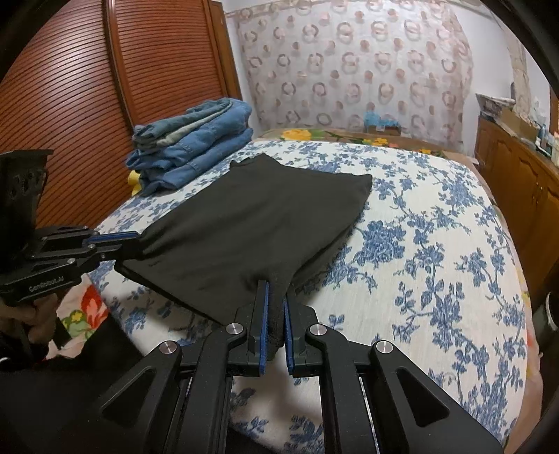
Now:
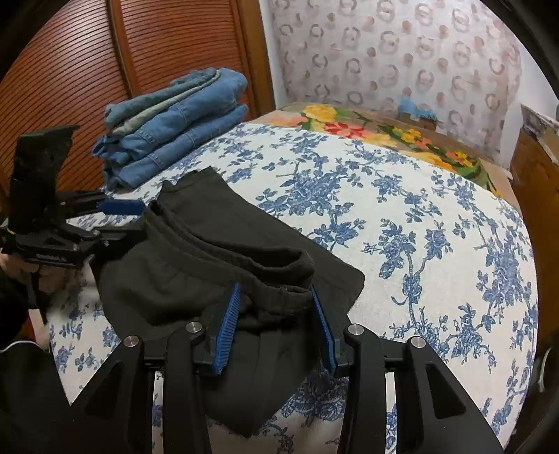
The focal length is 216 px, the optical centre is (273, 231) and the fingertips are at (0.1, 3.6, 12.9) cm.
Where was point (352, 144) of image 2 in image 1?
[339, 145]
